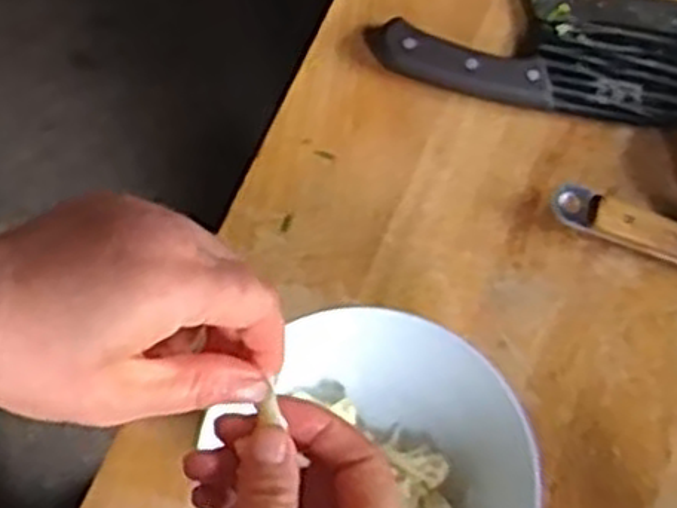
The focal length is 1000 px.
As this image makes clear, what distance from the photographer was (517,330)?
2.031 feet

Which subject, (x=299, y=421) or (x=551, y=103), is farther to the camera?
(x=551, y=103)

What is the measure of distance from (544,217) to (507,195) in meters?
0.026

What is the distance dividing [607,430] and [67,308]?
15.16 inches

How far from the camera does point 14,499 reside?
1.183 m

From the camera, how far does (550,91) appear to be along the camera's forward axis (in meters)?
0.650

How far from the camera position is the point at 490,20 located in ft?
2.221

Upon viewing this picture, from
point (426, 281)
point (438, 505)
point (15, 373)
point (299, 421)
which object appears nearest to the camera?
point (15, 373)

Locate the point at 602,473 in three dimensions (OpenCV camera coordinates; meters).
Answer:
(0.151, 0.127, 0.598)

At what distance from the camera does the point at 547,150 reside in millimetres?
652

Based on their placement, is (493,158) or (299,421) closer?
(299,421)

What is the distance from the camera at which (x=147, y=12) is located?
1.408 metres

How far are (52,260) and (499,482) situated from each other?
12.11 inches

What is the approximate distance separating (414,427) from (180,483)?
136 mm

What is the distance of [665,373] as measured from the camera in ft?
2.024

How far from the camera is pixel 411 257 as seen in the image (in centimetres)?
62.5

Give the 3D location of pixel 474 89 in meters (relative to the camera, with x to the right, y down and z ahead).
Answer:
(0.085, -0.104, 0.648)

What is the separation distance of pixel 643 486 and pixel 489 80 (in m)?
0.259

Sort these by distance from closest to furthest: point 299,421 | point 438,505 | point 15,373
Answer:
point 15,373 → point 299,421 → point 438,505

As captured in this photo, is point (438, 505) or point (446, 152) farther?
point (446, 152)

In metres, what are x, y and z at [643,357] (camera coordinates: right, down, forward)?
(0.181, 0.062, 0.619)

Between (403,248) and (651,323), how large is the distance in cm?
15.5

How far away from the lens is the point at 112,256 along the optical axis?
327 mm
